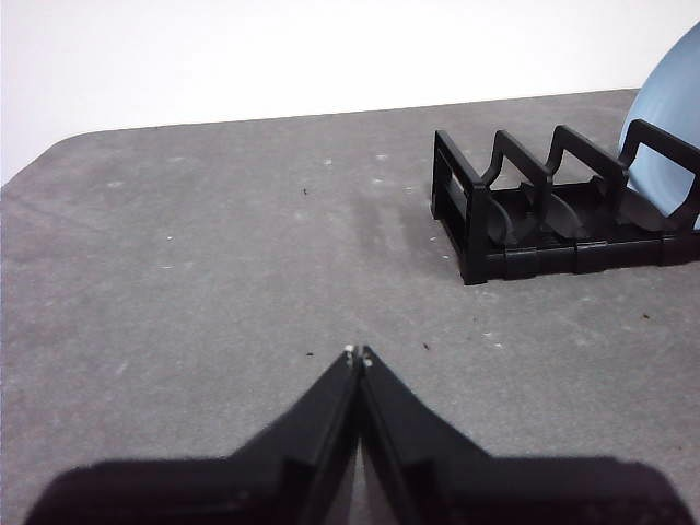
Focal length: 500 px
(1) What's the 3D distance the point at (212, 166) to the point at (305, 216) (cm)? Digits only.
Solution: 18.1
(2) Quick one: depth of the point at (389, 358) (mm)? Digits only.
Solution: 302
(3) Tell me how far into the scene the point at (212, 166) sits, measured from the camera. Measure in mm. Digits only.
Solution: 584
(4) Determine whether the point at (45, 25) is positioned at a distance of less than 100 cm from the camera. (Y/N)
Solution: Y
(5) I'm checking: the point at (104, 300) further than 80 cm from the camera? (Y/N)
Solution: N
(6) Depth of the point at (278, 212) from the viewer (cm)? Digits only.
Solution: 47.5
